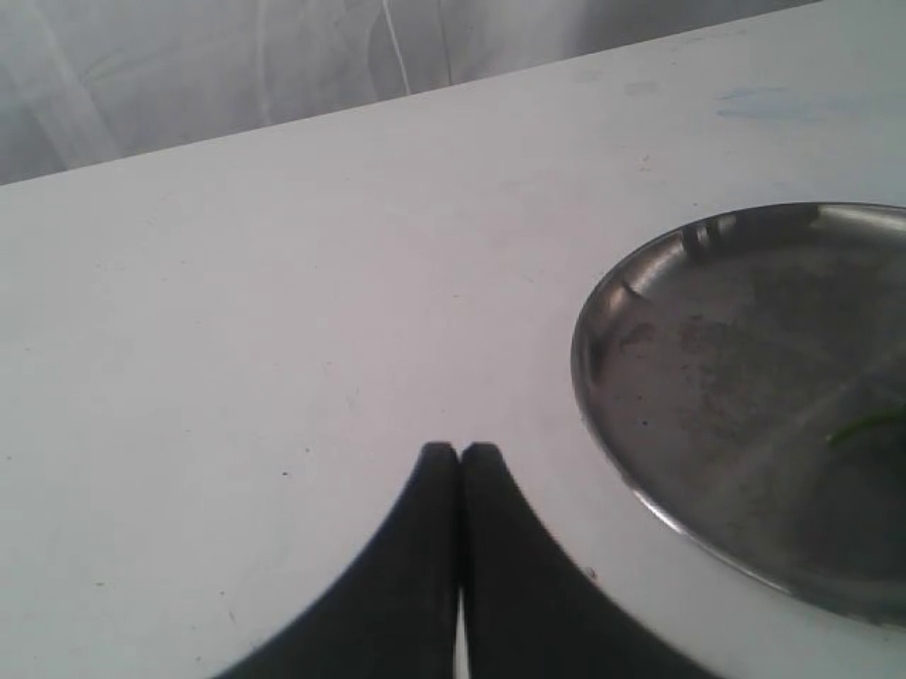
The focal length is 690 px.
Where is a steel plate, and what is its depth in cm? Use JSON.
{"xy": [746, 333], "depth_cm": 34.5}
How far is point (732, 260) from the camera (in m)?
0.39
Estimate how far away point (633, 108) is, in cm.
61.5
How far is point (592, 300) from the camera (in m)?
0.37
